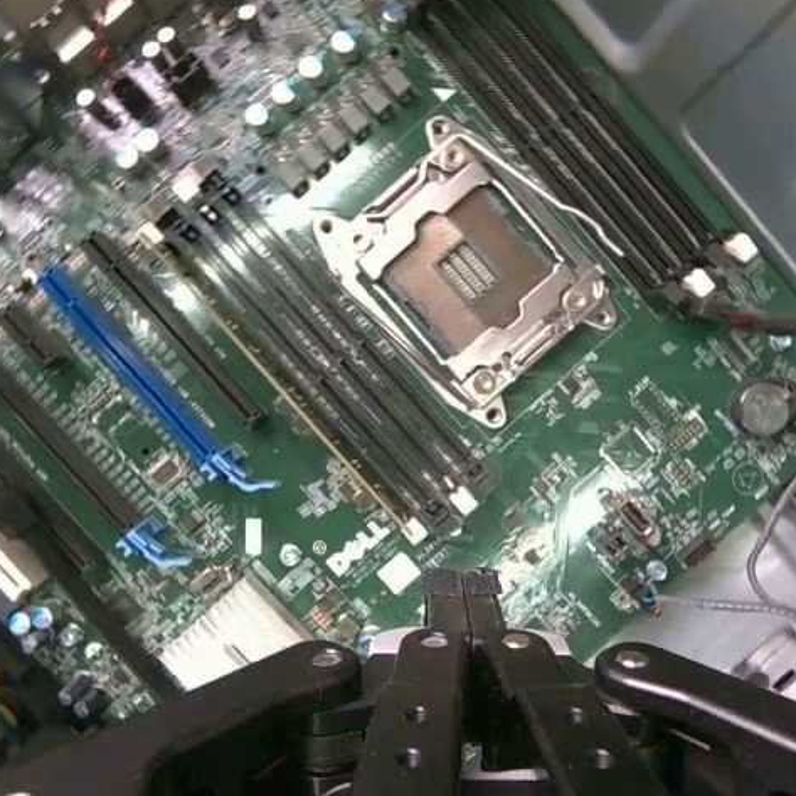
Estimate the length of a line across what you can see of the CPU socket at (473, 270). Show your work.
Actual size ≈ 8.3 cm
Edges: (395, 183), (546, 350)
Size in the image = √((546 - 395)² + (350 - 183)²) = 225 px
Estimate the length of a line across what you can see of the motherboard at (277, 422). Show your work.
Actual size ≈ 30.5 cm
Edges: (19, 642), (643, 113)
Size in the image = √((643 - 19)² + (642 - 113)²) = 818 px
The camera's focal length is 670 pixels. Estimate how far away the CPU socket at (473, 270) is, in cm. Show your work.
Distance = focal length · actual size / size in the image = 670 · 8.3 / 225 = 24.7 cm
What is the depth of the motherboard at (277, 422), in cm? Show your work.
Distance = focal length · actual size / size in the image = 670 · 30.5 / 818 = 25.0 cm
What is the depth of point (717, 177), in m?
0.246
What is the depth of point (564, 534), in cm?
25.5
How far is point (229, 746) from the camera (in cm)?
8.4
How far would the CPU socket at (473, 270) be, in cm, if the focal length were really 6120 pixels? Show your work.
Distance = focal length · actual size / size in the image = 6120 · 8.3 / 225 = 225.8 cm
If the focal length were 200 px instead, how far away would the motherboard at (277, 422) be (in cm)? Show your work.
Distance = focal length · actual size / size in the image = 200 · 30.5 / 818 = 7.5 cm
